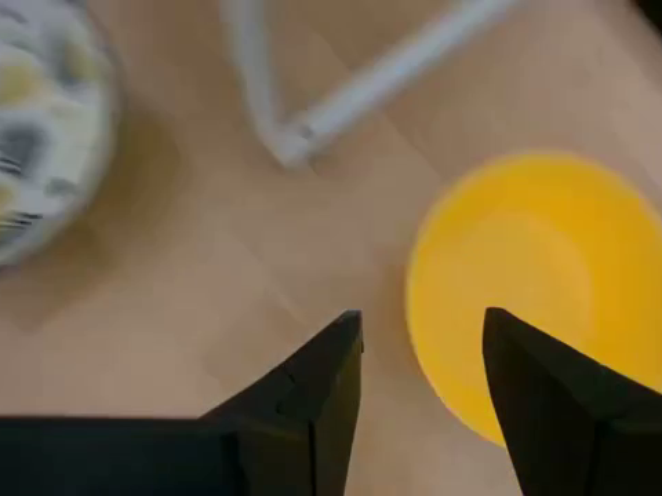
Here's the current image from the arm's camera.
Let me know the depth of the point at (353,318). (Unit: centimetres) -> 10.2
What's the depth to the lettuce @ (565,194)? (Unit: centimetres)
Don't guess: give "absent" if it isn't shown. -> absent
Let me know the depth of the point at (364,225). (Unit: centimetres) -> 21.1
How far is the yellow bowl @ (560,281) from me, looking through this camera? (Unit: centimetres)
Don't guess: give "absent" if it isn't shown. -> 21.0
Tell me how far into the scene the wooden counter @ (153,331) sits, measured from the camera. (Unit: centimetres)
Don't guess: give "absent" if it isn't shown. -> 20.1
